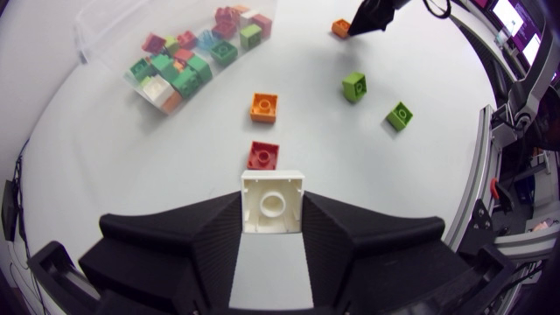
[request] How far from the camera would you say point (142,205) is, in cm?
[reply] about 21.6 cm
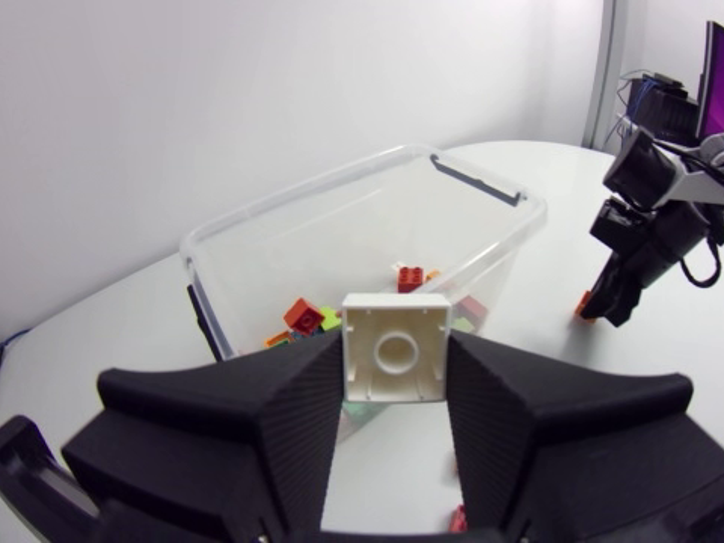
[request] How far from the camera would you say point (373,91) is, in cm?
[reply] about 60.4 cm
